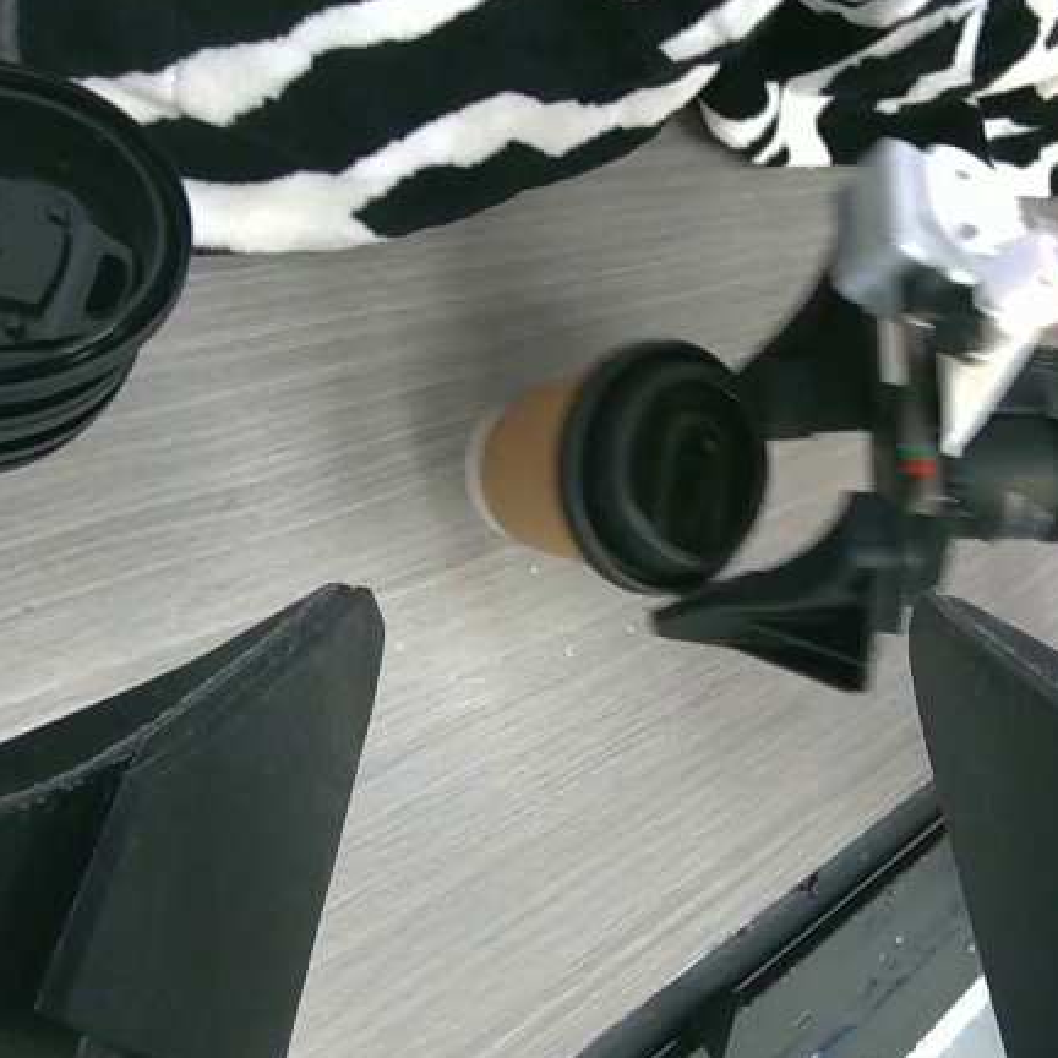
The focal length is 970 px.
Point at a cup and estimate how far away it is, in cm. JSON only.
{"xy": [625, 468], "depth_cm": 30.8}
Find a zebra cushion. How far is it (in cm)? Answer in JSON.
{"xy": [353, 64], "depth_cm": 29.0}
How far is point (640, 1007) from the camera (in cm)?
45.2
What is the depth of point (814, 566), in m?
0.285
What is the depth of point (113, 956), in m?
0.076
